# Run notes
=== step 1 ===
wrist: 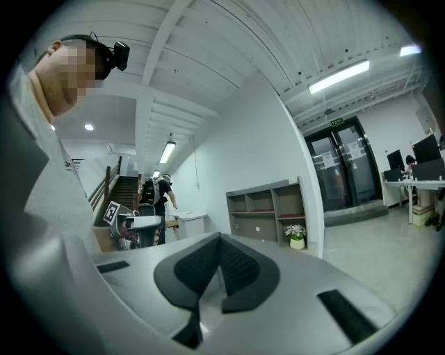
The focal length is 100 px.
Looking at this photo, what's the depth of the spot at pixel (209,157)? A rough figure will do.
Around 1.9 m
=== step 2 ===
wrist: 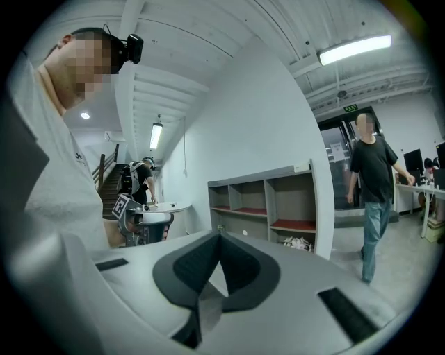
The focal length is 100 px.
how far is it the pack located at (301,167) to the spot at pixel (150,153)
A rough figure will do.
Around 4.5 m
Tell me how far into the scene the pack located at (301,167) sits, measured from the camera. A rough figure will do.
Around 0.4 m
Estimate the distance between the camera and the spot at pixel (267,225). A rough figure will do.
Around 0.7 m
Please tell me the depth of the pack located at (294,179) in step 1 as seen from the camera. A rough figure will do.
Around 0.7 m
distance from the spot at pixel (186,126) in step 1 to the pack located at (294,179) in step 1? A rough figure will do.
Around 2.3 m
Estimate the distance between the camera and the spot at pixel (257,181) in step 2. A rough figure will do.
Around 0.7 m
